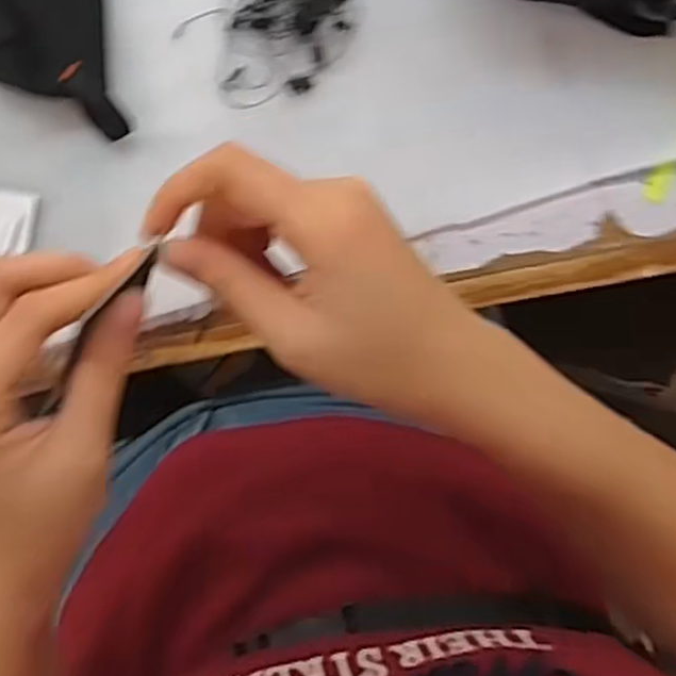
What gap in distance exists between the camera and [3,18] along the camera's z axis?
39.8 centimetres

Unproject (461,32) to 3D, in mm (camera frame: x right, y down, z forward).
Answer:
(77, -190, 458)

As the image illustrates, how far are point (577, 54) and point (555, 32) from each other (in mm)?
19

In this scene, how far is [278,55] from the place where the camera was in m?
0.433

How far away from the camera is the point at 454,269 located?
47.4cm

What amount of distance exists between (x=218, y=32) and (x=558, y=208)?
22.8cm

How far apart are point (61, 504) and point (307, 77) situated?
0.934ft

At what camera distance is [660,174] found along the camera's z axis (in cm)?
47.4

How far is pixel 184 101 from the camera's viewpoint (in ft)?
1.407

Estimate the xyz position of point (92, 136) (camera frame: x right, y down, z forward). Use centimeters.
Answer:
(-14.7, -12.0, 42.4)

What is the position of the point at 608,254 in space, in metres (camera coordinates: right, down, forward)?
(0.153, -0.054, 0.473)

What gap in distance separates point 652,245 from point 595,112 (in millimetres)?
84

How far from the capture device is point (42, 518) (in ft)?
0.866

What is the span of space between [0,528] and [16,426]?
1.51 inches

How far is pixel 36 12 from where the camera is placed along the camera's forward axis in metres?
0.399

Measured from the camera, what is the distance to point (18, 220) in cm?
42.8

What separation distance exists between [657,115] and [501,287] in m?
0.137

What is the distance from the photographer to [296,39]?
434 millimetres
